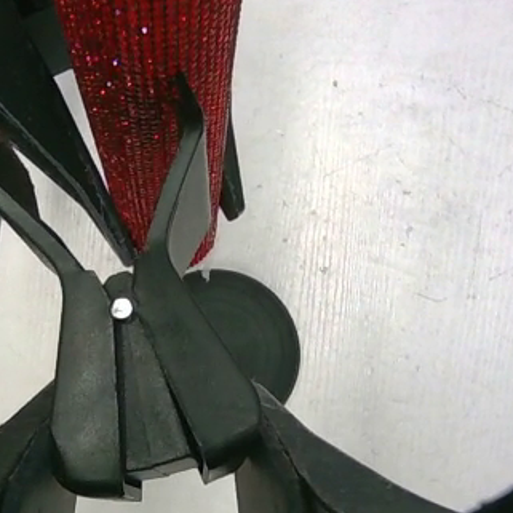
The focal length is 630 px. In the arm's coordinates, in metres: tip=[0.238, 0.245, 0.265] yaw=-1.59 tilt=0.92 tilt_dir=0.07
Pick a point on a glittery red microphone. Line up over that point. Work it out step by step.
Glittery red microphone: pixel (146, 2)
Spot straight below the gripper: (157, 394)
Offset right in the image ≈ 0.003 m
Offset up in the image ≈ 0.073 m
Image right, in the arm's axes = (cos(yaw), sin(yaw)) = (cos(-1.59), sin(-1.59)) = (-0.019, -1.000)
Image up, in the arm's axes = (-sin(yaw), cos(yaw)) = (1.000, -0.019)
Move = offset right × image right + offset up × image up = 0.003 × (-0.019, -1.000) + 0.073 × (1.000, -0.019) = (0.073, -0.004) m
Target = tip + move = (0.238, 0.245) + (0.073, -0.004) = (0.311, 0.241) m
Length of the move = √(0.073² + (-0.004)²) = 0.073 m
Lined up already (within 0.02 m)? 0.073 ≥ 0.02, so no
